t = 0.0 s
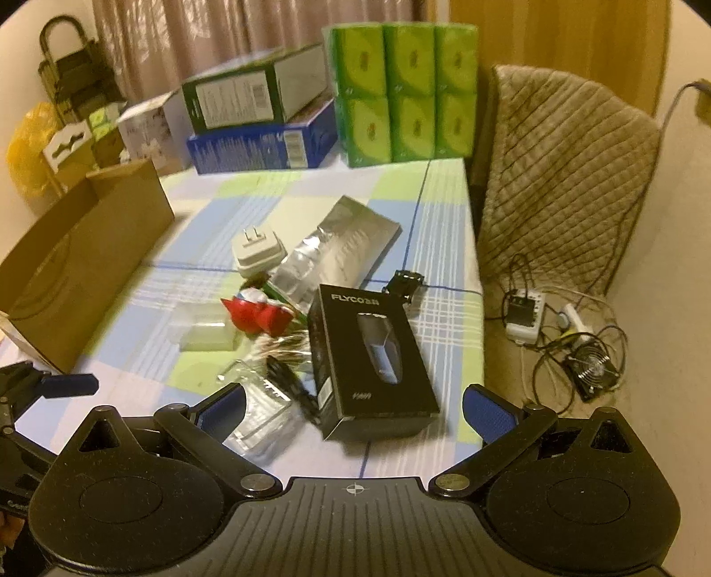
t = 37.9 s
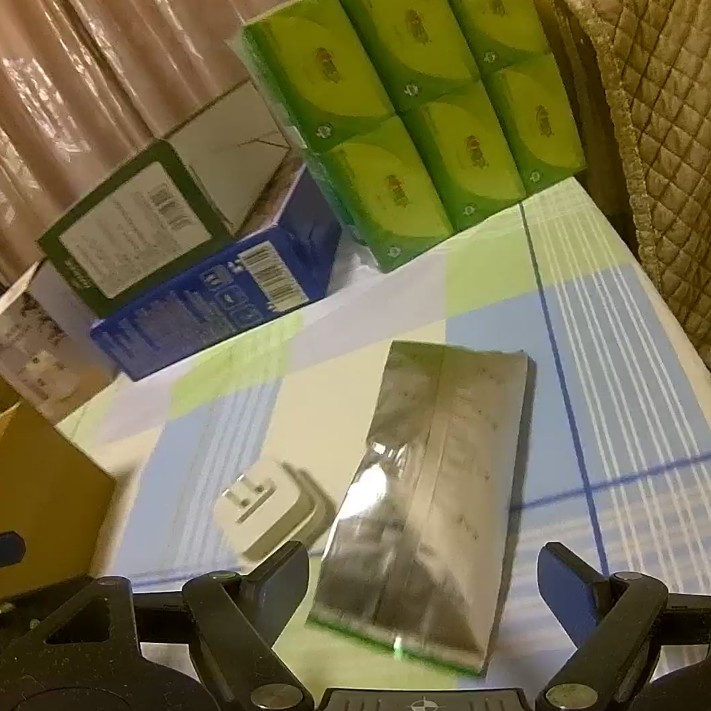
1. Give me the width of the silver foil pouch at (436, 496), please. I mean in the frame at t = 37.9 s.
78 millimetres wide.
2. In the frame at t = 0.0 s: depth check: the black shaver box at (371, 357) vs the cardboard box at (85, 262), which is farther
The cardboard box is more distant.
